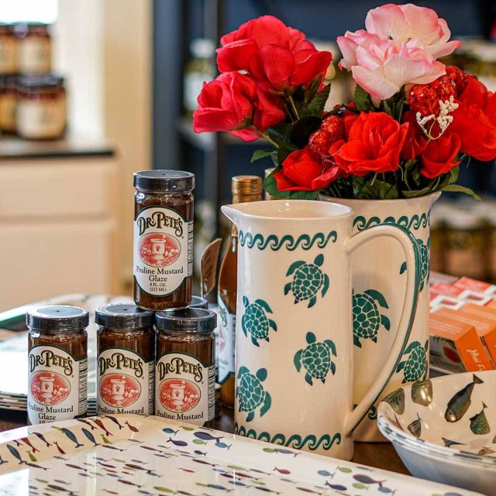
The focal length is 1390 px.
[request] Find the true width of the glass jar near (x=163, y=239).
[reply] 0.05 meters
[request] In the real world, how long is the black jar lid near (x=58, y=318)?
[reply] 0.06 meters
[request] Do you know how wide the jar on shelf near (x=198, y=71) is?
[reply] 0.07 meters
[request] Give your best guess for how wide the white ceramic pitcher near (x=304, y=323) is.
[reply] 0.15 meters
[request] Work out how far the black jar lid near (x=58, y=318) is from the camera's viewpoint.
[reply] 1.25 meters
